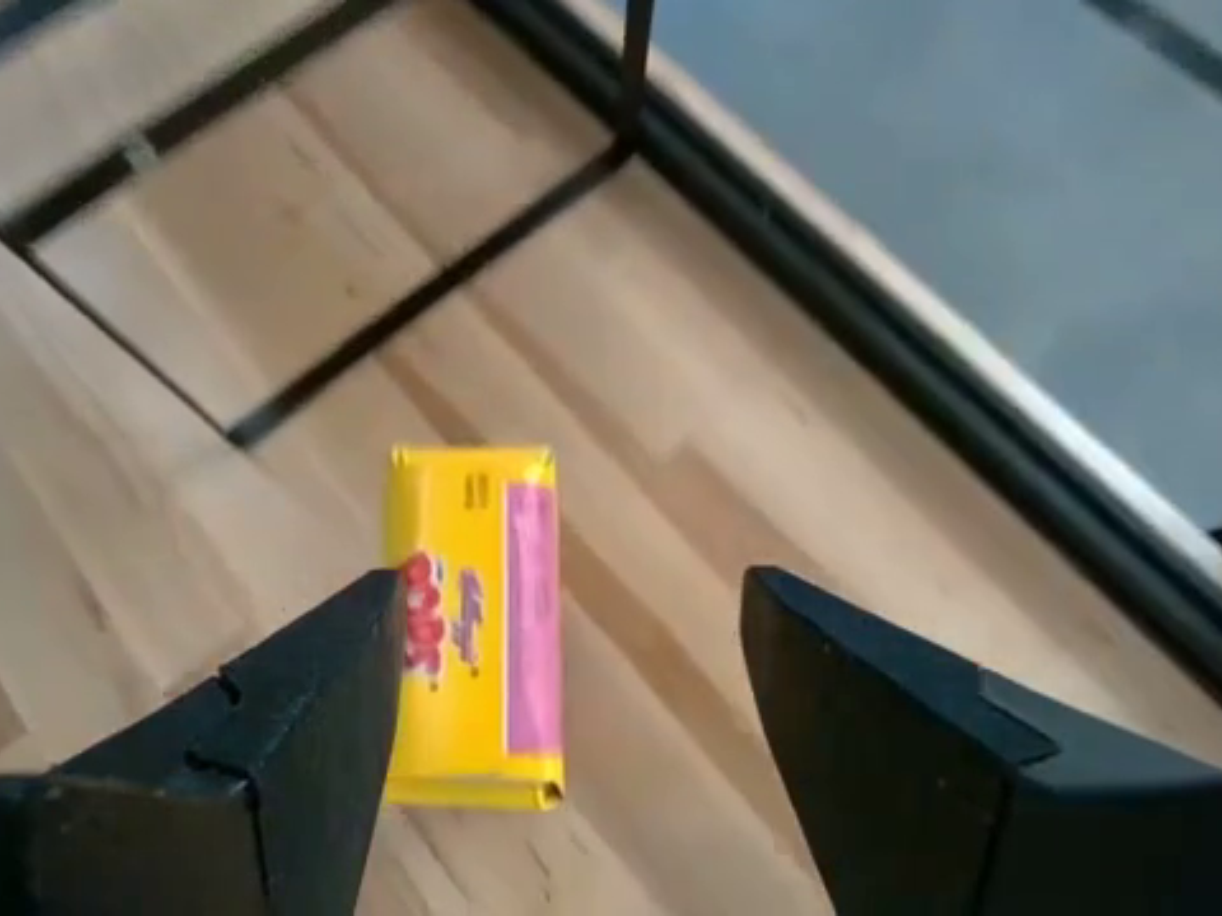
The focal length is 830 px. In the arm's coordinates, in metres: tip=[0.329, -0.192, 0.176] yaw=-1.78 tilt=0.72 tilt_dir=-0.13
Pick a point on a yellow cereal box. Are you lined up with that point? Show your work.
Yellow cereal box: pixel (469, 494)
Where the gripper would land if it went straight down: (576, 700)
Offset right in the picture ≈ -0.022 m
Offset up in the picture ≈ 0.033 m
Picture right, in the arm's axes = (cos(yaw), sin(yaw)) = (cos(-1.78), sin(-1.78)) = (-0.208, -0.978)
Picture up, in the arm's axes = (-sin(yaw), cos(yaw)) = (0.978, -0.208)
Move = offset right · picture right + offset up · picture up = -0.022 · (-0.208, -0.978) + 0.033 · (0.978, -0.208) = (0.037, 0.015) m
New position = tip + move = (0.329, -0.192) + (0.037, 0.015) = (0.366, -0.177) m
Distance to move = √(0.037² + 0.015²) = 0.040 m
Lined up (within 0.02 m)? 0.040 ≥ 0.02, so no
